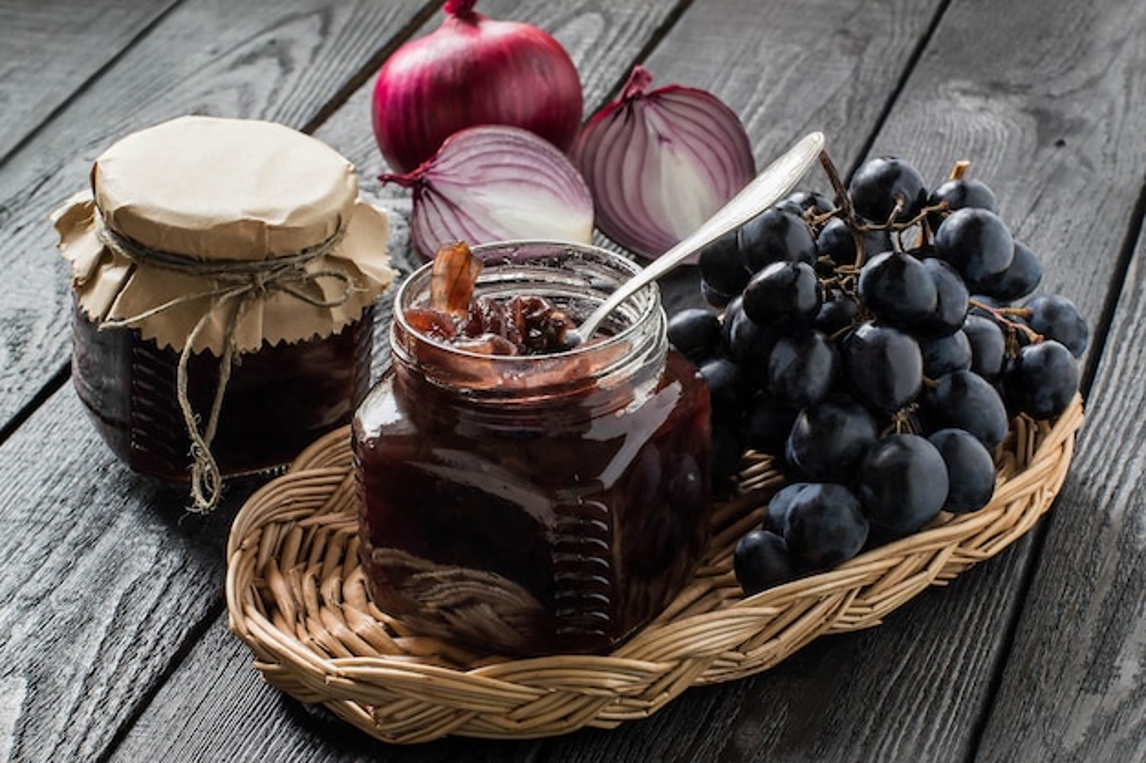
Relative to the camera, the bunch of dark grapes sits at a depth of 67.0 centimetres.
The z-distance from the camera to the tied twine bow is 70.4 centimetres.
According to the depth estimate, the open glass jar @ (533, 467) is 63.7 centimetres from the camera.
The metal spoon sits 67.9 centimetres from the camera.
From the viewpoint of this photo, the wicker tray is 63.9 centimetres away.
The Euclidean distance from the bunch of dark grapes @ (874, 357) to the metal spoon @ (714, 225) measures 5.7 centimetres.
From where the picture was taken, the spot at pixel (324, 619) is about 68.5 centimetres away.
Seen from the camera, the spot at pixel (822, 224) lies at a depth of 73.2 centimetres.
